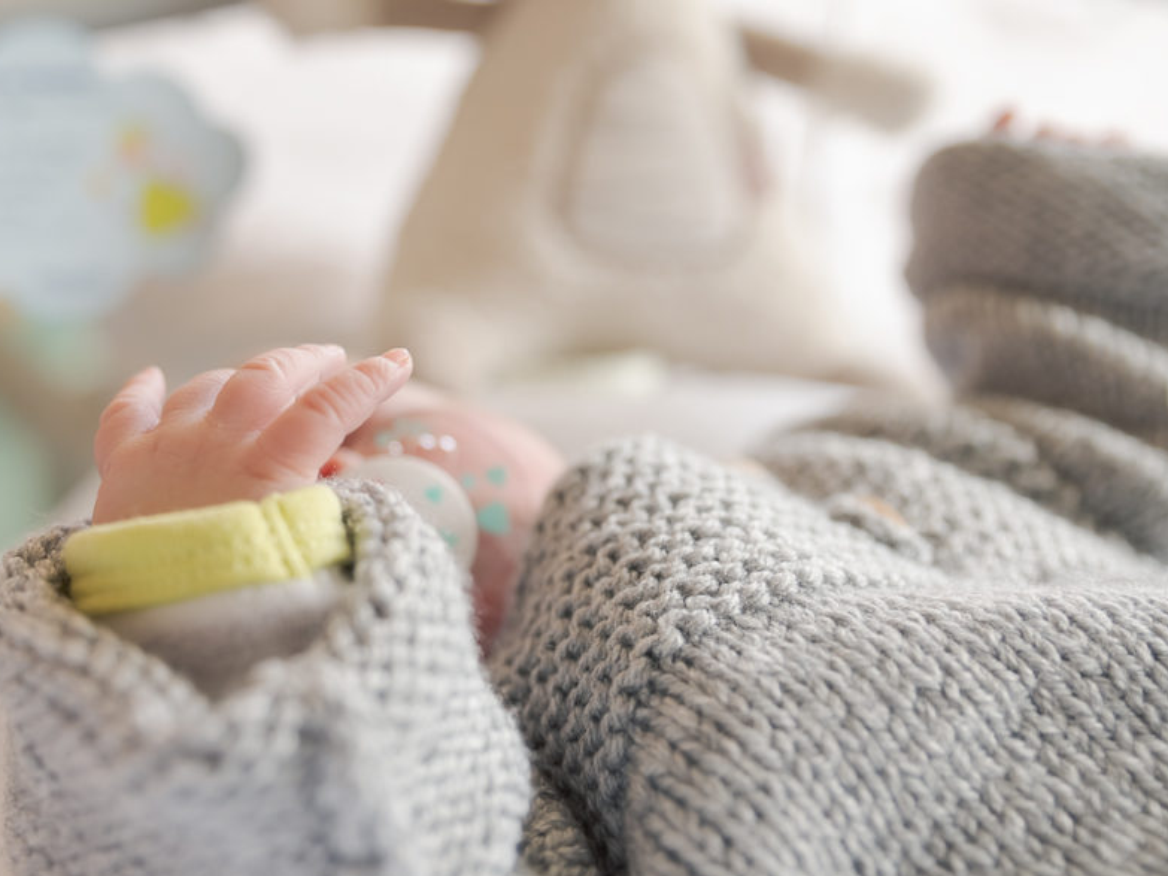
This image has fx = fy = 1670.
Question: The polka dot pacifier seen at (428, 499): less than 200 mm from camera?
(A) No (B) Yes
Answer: A

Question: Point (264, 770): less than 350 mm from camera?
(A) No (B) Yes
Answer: B

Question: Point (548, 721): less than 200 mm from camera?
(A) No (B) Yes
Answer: A

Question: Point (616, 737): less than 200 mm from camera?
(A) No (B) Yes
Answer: A

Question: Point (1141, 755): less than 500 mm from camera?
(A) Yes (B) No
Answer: A

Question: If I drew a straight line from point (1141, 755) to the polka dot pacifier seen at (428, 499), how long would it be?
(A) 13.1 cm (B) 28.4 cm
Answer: A

